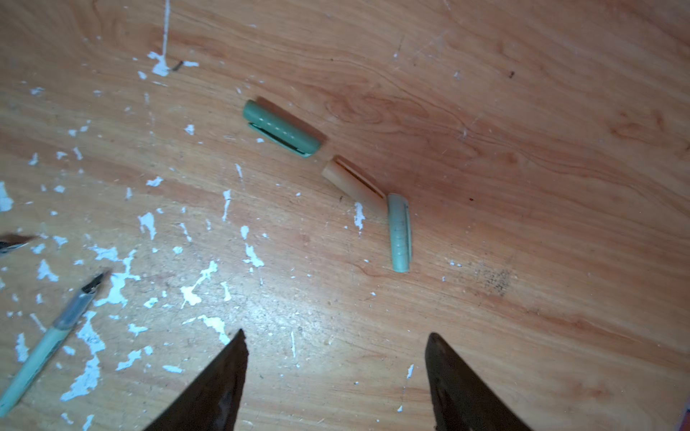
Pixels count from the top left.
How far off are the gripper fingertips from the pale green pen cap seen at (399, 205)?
11.8 cm.
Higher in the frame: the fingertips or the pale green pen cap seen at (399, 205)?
The pale green pen cap seen at (399, 205).
